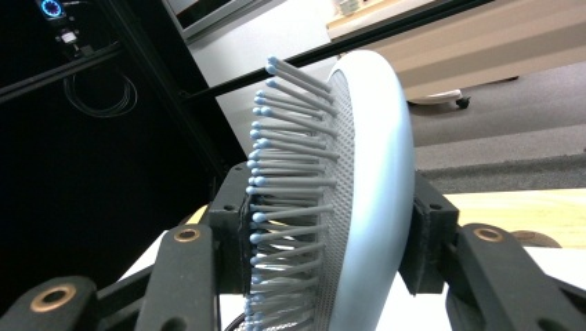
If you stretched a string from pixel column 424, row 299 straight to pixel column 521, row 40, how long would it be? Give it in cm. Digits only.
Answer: 113.8
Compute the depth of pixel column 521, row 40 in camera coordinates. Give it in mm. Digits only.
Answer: 1010
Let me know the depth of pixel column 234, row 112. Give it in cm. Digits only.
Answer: 167.7
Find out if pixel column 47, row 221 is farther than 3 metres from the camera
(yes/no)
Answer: No.
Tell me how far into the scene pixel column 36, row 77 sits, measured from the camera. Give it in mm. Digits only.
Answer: 1065
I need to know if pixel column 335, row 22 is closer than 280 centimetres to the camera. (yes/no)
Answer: Yes.
